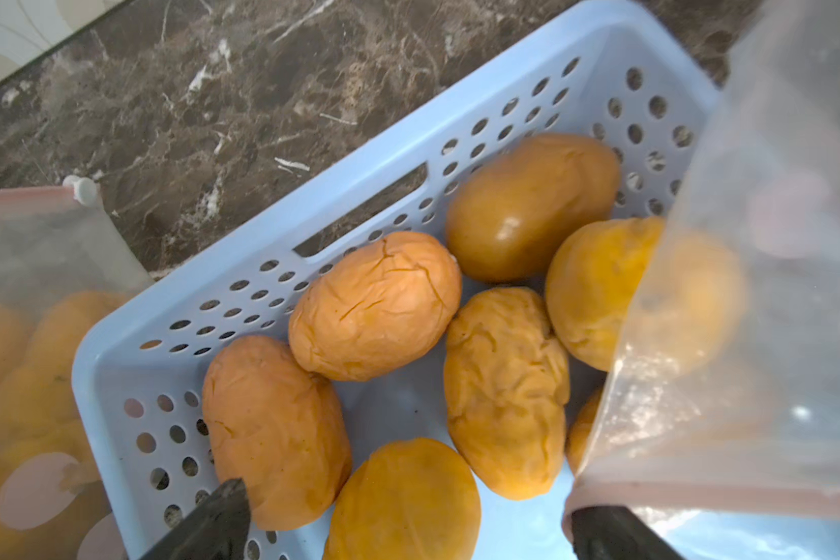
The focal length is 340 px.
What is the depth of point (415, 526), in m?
0.13
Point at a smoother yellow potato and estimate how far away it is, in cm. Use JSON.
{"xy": [399, 550], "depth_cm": 12.9}
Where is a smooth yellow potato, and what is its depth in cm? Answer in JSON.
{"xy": [544, 189], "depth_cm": 14.2}
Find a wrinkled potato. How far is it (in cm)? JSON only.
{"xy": [507, 376], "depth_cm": 14.0}
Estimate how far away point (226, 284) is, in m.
0.14
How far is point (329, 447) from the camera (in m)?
0.16
